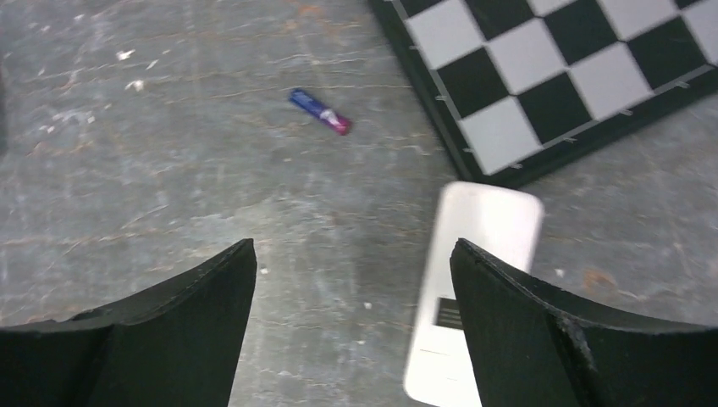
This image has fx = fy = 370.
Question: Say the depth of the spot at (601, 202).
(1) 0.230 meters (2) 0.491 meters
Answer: (1)

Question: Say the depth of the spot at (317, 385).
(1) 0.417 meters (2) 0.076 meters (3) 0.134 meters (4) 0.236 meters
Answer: (4)

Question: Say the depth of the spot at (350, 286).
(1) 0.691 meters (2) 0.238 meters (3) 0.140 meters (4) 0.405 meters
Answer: (2)

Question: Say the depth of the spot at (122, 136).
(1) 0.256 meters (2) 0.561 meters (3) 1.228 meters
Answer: (1)

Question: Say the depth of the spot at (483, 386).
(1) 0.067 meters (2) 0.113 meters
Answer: (2)

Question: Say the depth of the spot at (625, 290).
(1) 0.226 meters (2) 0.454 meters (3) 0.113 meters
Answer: (1)

